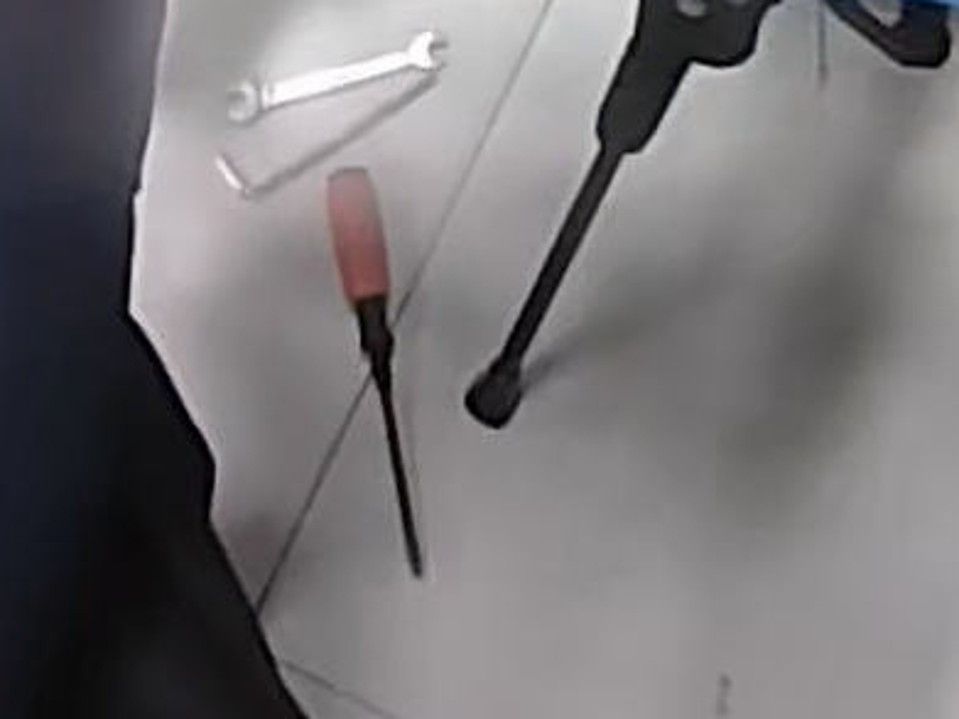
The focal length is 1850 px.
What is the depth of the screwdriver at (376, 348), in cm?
95.0
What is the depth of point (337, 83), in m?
0.991
